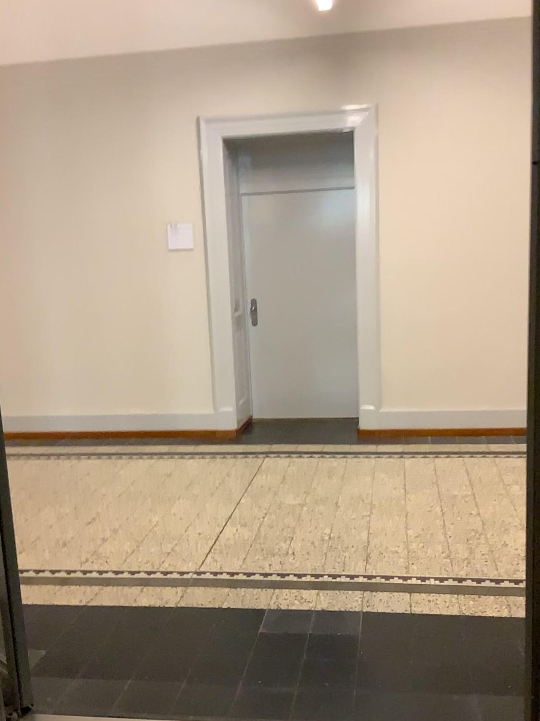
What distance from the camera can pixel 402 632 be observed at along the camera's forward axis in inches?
120

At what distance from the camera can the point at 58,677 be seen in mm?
2790

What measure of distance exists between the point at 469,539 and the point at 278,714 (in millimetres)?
1763

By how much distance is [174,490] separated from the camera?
4.93m

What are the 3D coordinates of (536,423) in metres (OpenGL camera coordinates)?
(0.70, -0.16, -2.07)

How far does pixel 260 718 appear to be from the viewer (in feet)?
8.21

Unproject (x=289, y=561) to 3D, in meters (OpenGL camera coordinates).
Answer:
(0.10, -0.97, -3.81)

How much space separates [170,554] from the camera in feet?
13.0

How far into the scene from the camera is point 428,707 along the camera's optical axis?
2523 millimetres

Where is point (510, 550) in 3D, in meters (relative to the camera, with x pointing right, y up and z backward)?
(1.15, -0.91, -3.79)

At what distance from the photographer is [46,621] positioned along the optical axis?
3.24m

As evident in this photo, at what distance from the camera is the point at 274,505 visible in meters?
4.59

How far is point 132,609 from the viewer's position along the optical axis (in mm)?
3348
